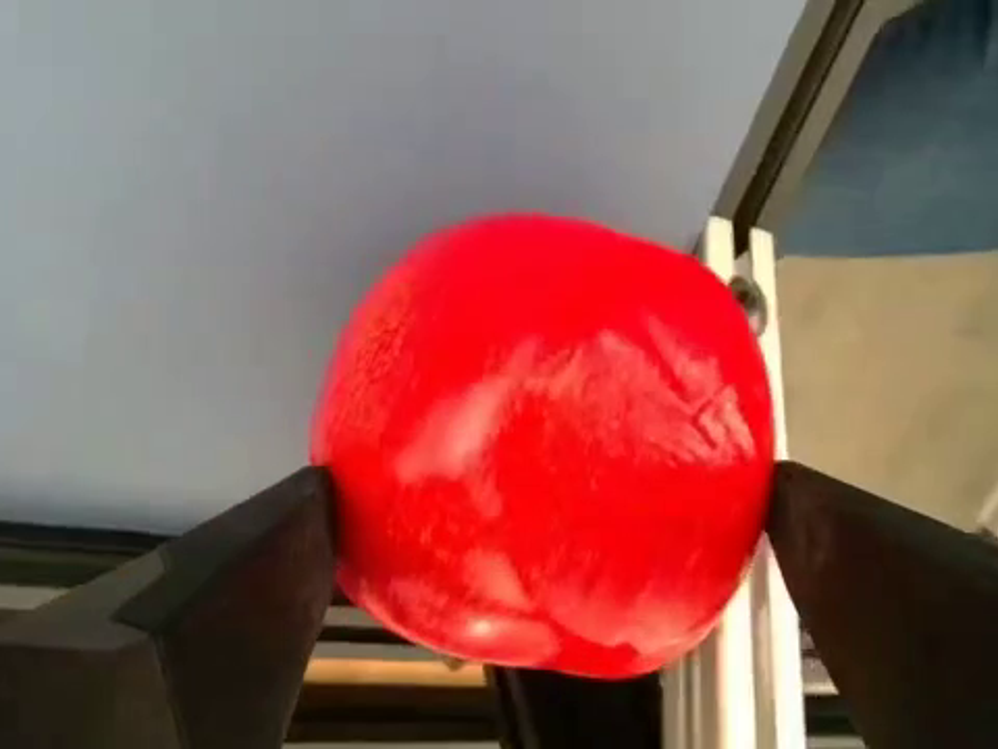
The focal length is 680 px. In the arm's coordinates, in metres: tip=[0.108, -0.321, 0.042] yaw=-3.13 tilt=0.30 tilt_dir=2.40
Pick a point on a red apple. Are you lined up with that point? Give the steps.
Red apple: at (545, 442)
Where the gripper would land: (549, 497)
Gap right in the image ≈ -0.005 m
Gap up in the image ≈ 0.019 m
Image right, in the arm's axes = (cos(yaw), sin(yaw)) = (cos(-3.13), sin(-3.13)) = (-1.000, -0.012)
Image up, in the arm's axes = (-sin(yaw), cos(yaw)) = (0.012, -1.000)
Move = gap right × image right + gap up × image up = -0.005 × (-1.000, -0.012) + 0.019 × (0.012, -1.000) = (0.005, -0.019) m
Target = tip + move = (0.108, -0.321) + (0.005, -0.019) = (0.113, -0.340) m
Distance to move = √(0.005² + (-0.019)²) = 0.01965 m
Lined up (within 0.02 m)? 0.01965 < 0.02, so yes
